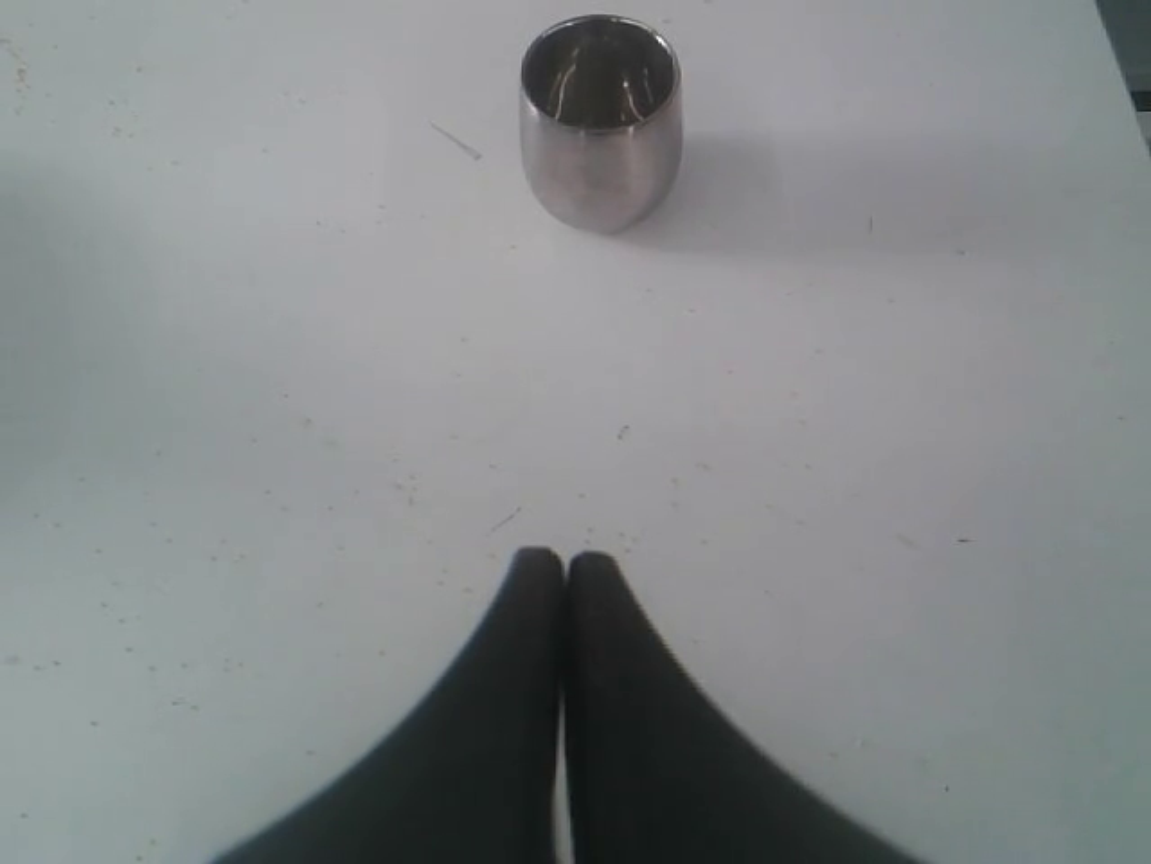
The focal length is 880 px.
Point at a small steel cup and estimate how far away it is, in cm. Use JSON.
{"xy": [601, 112], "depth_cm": 41.5}
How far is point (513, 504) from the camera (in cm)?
37.0
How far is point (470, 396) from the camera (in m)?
0.40
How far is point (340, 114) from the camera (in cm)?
48.3
